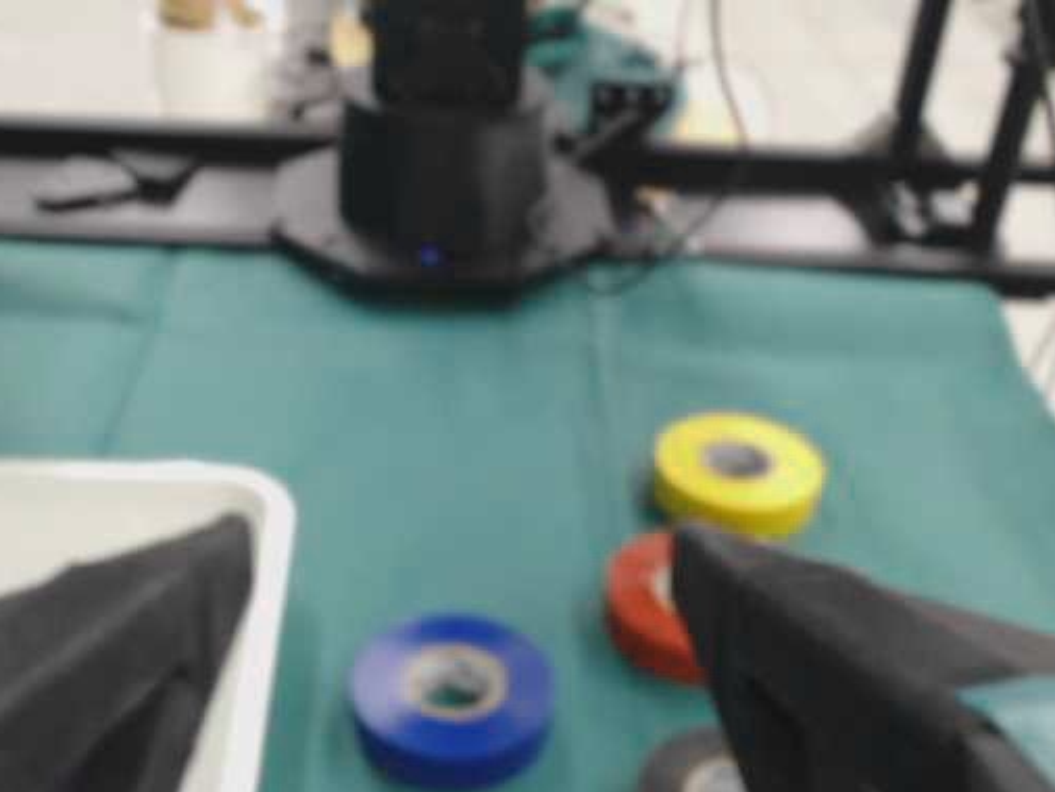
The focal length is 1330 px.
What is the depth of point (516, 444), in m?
0.640
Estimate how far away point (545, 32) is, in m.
2.516
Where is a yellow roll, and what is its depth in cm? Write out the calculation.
Pixel: (743, 474)
Opposite edges: (655, 453), (821, 491)
Span in pixels = sqrt((821 - 655)**2 + (491 - 453)**2) = 170 px
Physical span ~ 7.4 cm
Depth = focal length * physical span / span in pixels = 1330 * 7.4 / 170 = 57.9 cm
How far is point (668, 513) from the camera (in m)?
0.598
